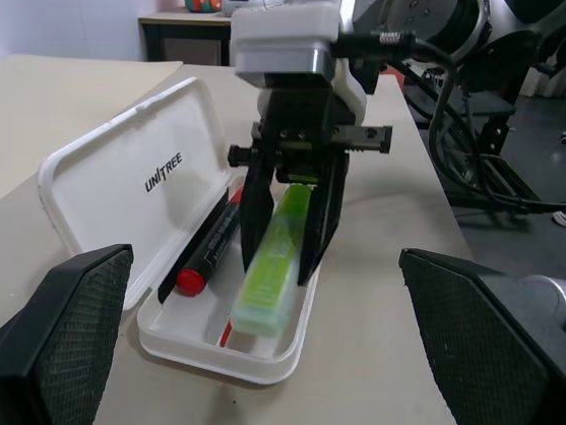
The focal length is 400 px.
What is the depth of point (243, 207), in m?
0.224
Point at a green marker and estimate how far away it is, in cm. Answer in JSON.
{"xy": [273, 258], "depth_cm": 21.6}
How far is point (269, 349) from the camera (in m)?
0.201
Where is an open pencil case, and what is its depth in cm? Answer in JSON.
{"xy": [161, 177], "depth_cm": 23.5}
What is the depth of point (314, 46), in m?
0.156
